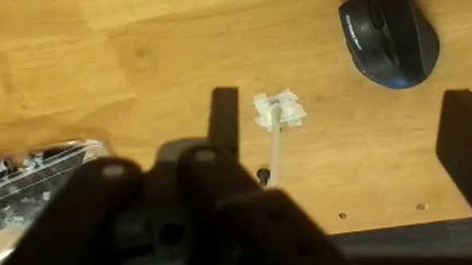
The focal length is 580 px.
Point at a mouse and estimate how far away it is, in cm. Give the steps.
Location: (393, 42)
Opposite edges: (354, 61), (424, 15)
Apparent size = √((424 − 354)² + (61 − 15)²) = 84 px
Real size ≈ 6.8 cm
Distance = focal length × real size ÷ apparent size = 580 × 6.8 ÷ 84 = 47.0 cm
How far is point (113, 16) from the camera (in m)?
0.524
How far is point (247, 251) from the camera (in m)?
0.091
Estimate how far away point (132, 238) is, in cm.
11.3
